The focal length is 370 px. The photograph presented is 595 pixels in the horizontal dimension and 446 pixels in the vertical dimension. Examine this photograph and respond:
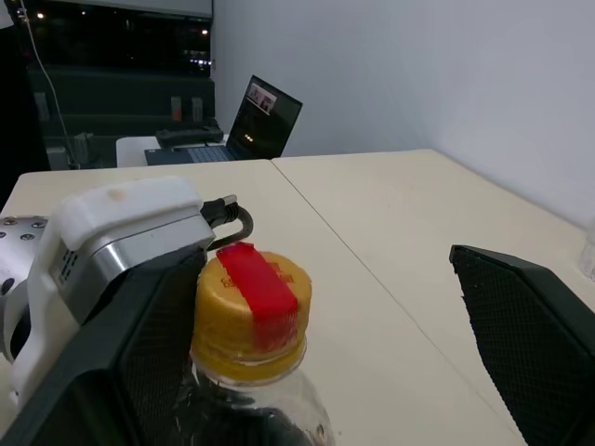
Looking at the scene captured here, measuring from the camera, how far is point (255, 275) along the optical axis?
0.08 meters

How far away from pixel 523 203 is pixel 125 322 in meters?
0.71

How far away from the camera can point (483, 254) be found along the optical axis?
87 mm

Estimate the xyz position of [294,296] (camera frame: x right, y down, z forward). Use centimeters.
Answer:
(0.1, 1.6, 7.8)

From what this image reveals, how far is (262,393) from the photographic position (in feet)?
0.32

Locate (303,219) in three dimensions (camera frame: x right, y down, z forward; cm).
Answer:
(1.9, -0.2, 49.6)

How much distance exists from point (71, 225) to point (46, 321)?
41 millimetres

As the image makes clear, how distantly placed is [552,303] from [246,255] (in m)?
0.06

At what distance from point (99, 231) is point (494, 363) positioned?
10.2 centimetres

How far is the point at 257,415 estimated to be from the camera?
9.7cm

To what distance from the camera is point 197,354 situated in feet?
0.27

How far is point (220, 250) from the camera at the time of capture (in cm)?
9.0

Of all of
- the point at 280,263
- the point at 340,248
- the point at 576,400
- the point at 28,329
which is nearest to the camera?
the point at 576,400

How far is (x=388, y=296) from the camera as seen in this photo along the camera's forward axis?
38.1 centimetres

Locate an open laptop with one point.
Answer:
(258, 120)

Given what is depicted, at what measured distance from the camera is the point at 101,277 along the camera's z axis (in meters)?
0.10

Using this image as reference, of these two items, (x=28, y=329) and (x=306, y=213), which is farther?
(x=306, y=213)

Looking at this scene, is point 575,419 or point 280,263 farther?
point 280,263
